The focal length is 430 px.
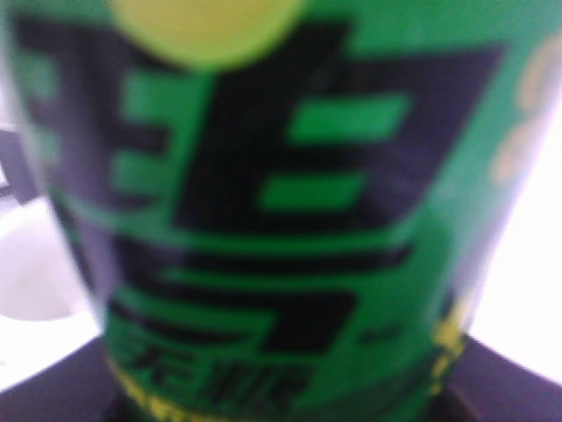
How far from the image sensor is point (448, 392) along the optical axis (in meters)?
0.061

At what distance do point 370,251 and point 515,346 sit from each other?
23.2cm

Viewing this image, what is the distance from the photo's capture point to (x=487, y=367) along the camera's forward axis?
2.66 inches

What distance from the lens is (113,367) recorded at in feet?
0.225

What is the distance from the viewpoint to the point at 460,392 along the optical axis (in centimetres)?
6.0

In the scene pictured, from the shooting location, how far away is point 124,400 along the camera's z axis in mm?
59

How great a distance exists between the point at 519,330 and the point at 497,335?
0.014 metres

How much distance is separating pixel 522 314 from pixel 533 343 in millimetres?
19

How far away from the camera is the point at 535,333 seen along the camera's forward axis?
24.6cm

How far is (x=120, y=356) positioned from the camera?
7.0 centimetres

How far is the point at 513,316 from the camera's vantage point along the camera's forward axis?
0.255 meters

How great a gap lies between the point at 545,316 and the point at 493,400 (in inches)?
9.36

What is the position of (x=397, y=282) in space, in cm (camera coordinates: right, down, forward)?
(1.6, 1.2, 6.0)

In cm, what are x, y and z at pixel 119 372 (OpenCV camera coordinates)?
(-2.5, 2.7, 6.7)

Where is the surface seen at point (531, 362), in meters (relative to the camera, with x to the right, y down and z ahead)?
(0.135, 0.091, 0.235)

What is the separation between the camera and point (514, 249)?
29.4 cm
